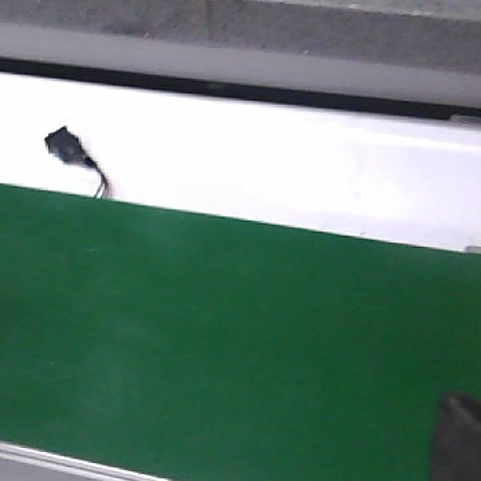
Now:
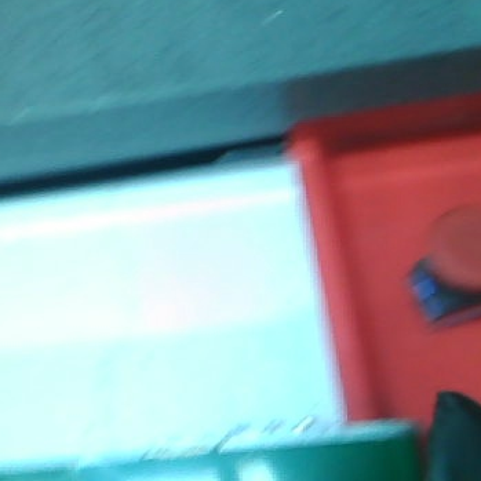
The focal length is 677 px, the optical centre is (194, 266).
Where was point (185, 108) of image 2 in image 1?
[475, 37]
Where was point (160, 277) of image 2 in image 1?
[388, 183]
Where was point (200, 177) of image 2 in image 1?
[434, 125]
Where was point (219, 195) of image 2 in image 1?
[448, 141]
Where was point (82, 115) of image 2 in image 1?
[396, 18]
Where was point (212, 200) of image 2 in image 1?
[442, 143]
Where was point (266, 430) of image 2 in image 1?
hidden
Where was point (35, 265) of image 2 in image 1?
[282, 149]
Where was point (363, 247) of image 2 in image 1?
out of view
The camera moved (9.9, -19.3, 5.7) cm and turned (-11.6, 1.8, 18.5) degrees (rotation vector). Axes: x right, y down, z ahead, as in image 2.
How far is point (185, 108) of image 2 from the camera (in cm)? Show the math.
Same point in image 1: (475, 37)
Lens distortion: small
Without the rotation = (475, 37) rotated by (11.6, -1.8, -18.5) degrees = (361, -209)
Shift in y = -209 - 108 = -317 px
Pixels from centre = -209 - 266 = -475 px
Depth = (focal length · move down - pixels from centre · move ahead) / shift = (677 · (-19.3) - (-475) · 5.7) / (-317) = (-13066.1 - (-2707.5)) / (-317) = -10358.6 / (-317) = 32.7 cm
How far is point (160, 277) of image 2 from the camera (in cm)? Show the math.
Same point in image 1: (388, 183)
Lens distortion: small
Without the rotation = (388, 183) rotated by (11.6, -1.8, -18.5) degrees = (315, -16)
Shift in y = -16 - 277 = -293 px
Pixels from centre = -16 - 266 = -282 px
Depth = (focal length · move down - pixels from centre · move ahead) / shift = (677 · (-19.3) - (-282) · 5.7) / (-293) = (-13066.1 - (-1607.4)) / (-293) = -11458.7 / (-293) = 39.1 cm
